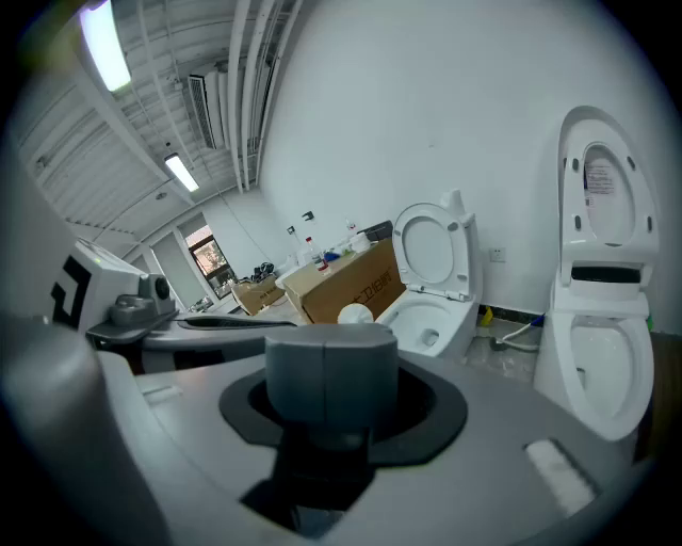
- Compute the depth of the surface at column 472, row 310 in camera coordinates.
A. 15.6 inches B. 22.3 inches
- B.
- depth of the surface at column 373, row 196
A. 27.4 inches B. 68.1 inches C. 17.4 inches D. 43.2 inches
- D.
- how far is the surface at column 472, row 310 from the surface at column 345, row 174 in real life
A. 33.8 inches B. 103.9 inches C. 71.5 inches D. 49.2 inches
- D.
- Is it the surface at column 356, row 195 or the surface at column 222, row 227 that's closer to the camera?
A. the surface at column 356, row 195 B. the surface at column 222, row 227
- A.
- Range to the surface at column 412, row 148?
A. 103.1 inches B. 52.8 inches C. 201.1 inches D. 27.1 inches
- D.
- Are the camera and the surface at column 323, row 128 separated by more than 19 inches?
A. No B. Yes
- B.
